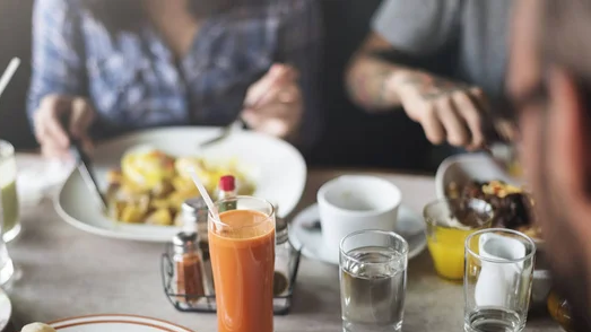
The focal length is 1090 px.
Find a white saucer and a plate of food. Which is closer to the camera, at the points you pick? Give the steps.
White saucer: at (321, 254), depth ≈ 112.8 cm
Plate of food: at (168, 182), depth ≈ 130.0 cm
Comparison: 112.8 < 130.0
Answer: white saucer
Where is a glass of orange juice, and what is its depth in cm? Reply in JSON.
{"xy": [244, 278], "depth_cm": 97.5}
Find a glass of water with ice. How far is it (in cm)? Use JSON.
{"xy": [372, 294], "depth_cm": 97.2}
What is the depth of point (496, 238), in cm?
102.4
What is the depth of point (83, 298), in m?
1.096
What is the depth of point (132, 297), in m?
1.095
